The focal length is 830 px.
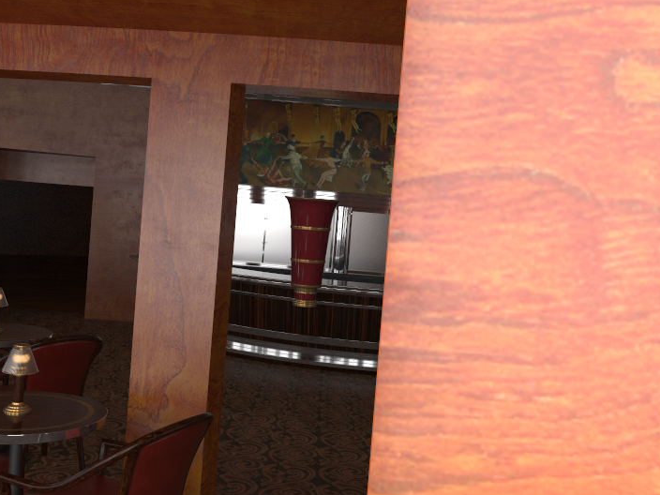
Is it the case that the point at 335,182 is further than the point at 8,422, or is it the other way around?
the point at 335,182

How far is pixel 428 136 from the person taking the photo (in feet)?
3.04

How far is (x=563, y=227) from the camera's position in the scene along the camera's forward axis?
93 cm

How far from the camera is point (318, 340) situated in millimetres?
10247

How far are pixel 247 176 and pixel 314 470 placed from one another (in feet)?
27.5

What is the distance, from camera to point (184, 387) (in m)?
3.51

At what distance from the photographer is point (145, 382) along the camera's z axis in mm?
3530

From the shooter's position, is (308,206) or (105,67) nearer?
(105,67)

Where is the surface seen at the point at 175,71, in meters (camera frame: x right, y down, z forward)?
(-0.64, -0.73, 3.46)

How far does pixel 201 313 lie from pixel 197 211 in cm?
43

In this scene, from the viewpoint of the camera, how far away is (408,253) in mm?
935

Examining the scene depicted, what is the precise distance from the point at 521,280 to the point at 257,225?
40.4ft

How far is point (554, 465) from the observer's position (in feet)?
3.08

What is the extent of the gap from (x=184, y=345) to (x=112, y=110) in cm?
980

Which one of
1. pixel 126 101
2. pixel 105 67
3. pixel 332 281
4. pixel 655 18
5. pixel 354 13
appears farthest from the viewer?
pixel 126 101

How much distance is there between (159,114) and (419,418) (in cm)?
277

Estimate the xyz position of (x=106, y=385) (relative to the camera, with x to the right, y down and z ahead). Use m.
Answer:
(-2.25, 1.39, 8.48)

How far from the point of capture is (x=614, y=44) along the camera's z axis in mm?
913

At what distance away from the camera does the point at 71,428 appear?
2.97 m

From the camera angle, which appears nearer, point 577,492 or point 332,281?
point 577,492

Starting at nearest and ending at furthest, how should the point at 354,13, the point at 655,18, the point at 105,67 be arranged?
the point at 655,18 < the point at 354,13 < the point at 105,67

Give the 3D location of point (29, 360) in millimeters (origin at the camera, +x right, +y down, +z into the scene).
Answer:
(-1113, 418, 3125)

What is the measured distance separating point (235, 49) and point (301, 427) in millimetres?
3259
